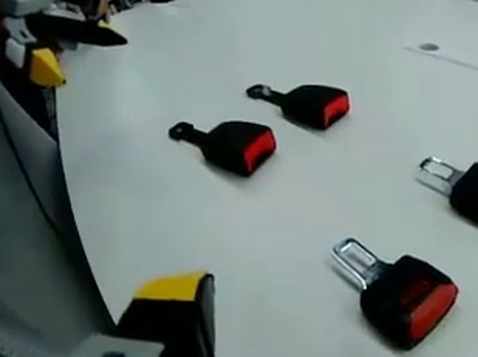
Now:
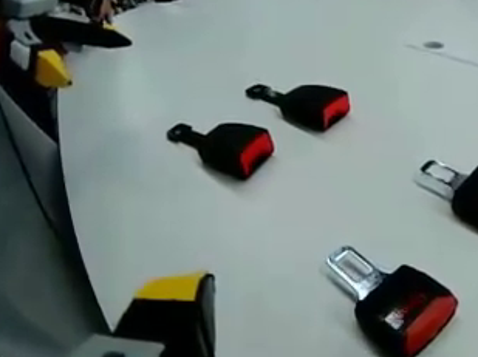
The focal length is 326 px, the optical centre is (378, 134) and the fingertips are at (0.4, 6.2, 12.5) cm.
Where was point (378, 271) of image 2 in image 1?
[380, 261]
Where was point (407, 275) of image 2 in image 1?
[409, 265]
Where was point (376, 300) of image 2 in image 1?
[380, 290]
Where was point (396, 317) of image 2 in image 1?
[400, 305]
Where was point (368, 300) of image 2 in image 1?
[372, 290]
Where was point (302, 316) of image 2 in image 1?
[304, 309]
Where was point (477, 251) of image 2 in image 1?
[475, 244]
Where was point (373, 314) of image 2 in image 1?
[377, 303]
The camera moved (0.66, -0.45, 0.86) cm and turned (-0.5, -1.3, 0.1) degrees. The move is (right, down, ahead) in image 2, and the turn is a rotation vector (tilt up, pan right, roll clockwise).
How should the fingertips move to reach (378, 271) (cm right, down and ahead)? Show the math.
Match in image 1: (380, 261)
Lens distortion: too large to triangulate
Depth ~ 20.6 cm
Right of the camera ~ 0.0 cm
Down from the camera ~ 9.2 cm
Offset = (right, down, depth) - fingertips = (0.0, 9.2, 20.6) - (0.4, 6.2, 12.5) = (-0.4, 3.0, 8.1) cm
Between the fingers? no
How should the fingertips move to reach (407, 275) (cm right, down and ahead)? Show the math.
Match in image 1: (409, 265)
Lens distortion: too large to triangulate
Depth ~ 18.0 cm
Right of the camera ~ 1.7 cm
Down from the camera ~ 8.4 cm
Offset = (right, down, depth) - fingertips = (1.7, 8.4, 18.0) - (0.4, 6.2, 12.5) = (1.3, 2.2, 5.5) cm
Between the fingers? no
